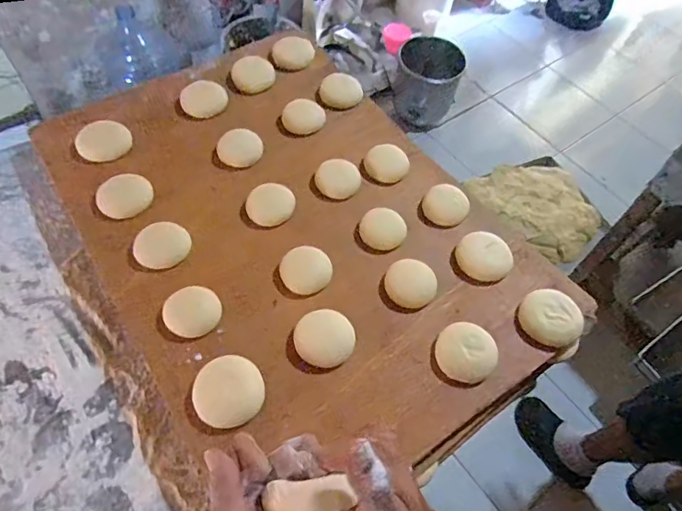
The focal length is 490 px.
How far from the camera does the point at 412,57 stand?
1947mm

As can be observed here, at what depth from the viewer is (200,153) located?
632mm

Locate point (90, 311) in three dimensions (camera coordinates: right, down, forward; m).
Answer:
(-0.284, 0.064, 0.554)

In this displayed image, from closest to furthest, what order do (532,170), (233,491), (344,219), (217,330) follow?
(233,491), (217,330), (344,219), (532,170)

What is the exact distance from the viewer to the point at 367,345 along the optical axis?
49.8 cm

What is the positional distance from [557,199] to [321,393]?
4.985 ft

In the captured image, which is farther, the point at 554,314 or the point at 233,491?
the point at 554,314

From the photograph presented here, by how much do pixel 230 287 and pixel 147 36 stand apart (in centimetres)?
163.4

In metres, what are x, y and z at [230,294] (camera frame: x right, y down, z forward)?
(-0.117, 0.041, 0.519)

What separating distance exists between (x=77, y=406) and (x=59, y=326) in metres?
0.098

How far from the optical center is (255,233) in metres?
0.567

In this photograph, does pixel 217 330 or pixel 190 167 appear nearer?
pixel 217 330

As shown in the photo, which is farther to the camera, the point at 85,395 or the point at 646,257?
the point at 646,257

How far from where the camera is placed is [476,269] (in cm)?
55.3

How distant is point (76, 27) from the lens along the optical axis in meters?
1.712

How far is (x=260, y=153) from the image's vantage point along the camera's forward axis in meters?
0.641

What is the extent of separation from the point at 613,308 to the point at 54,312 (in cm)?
145.9

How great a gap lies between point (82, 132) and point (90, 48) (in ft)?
4.586

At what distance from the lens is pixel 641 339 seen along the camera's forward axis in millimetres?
1413

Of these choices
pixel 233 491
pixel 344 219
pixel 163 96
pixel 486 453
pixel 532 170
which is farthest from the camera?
pixel 532 170

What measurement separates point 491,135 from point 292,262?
5.406ft

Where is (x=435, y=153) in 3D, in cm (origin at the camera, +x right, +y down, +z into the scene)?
(36.5, -39.4, 188.2)

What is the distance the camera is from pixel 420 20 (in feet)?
8.360
